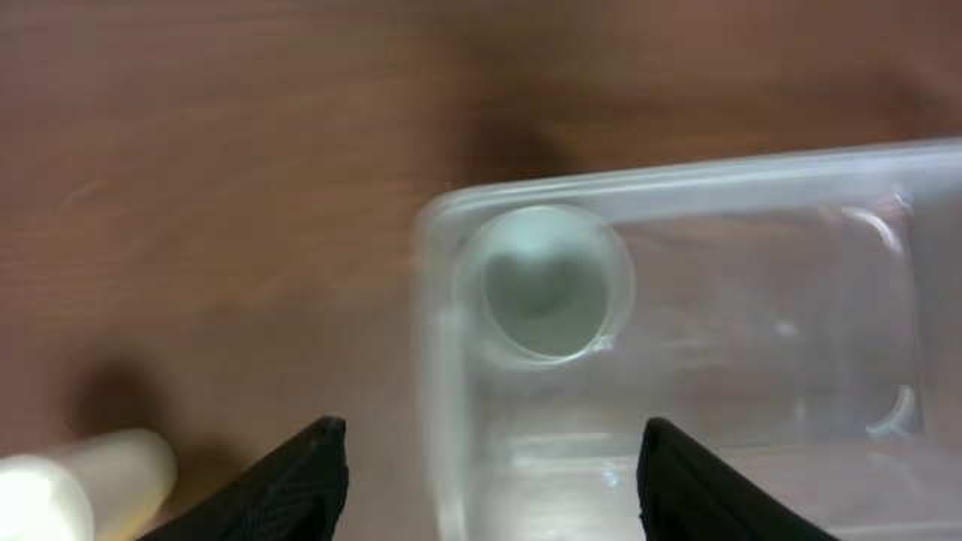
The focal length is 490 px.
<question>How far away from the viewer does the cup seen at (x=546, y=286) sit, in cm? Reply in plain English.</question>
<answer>From the lens, the cup seen at (x=546, y=286) is about 32.6 cm away.</answer>
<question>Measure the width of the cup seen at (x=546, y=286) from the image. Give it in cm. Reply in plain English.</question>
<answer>The real-world width of the cup seen at (x=546, y=286) is close to 11.2 cm.</answer>
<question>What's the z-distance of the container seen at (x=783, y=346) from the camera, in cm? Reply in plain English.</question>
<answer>From the viewpoint of this photo, the container seen at (x=783, y=346) is 31.8 cm away.</answer>
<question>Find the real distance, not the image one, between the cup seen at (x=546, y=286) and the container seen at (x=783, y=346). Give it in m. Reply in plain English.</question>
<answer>The cup seen at (x=546, y=286) and the container seen at (x=783, y=346) sit about 0.160 m from each other.</answer>
